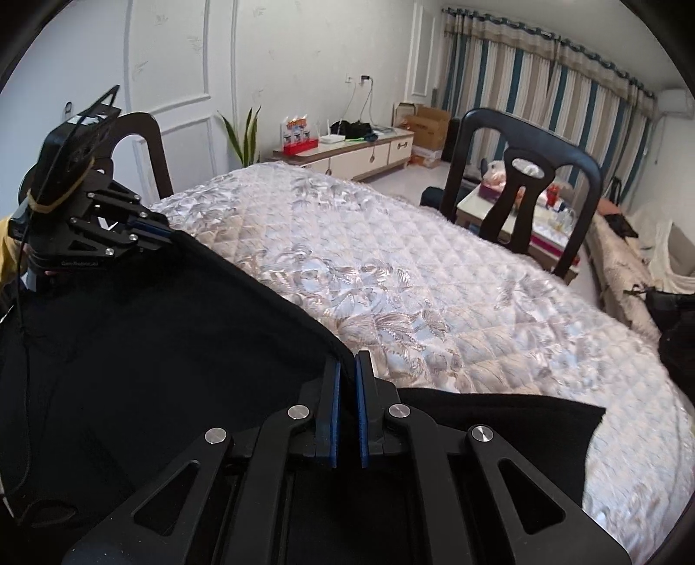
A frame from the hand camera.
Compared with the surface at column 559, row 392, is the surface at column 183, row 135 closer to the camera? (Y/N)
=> N
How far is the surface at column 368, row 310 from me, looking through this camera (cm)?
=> 21.4 centimetres
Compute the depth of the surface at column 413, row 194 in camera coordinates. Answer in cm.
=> 211.3 centimetres
